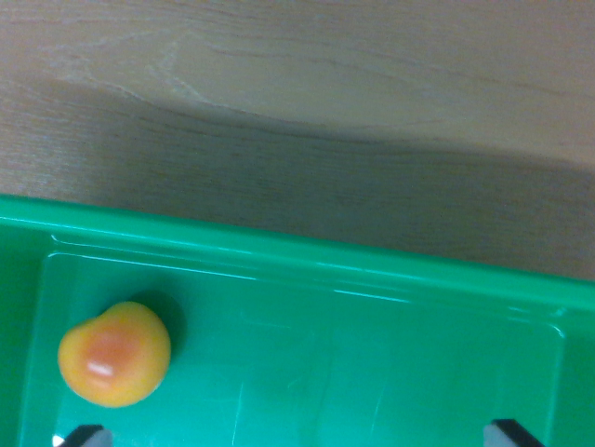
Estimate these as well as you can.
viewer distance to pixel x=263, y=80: 37.3 centimetres
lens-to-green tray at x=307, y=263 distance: 24.3 centimetres
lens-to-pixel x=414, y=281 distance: 24.4 centimetres
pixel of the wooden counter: x=297, y=113
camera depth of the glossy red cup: not in the image
